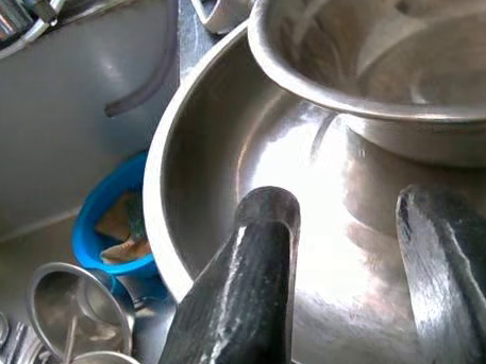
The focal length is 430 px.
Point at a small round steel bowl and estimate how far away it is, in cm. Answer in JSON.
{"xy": [62, 290], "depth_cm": 39.7}
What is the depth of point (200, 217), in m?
0.141
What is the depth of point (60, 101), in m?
0.440
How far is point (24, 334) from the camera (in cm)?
42.5
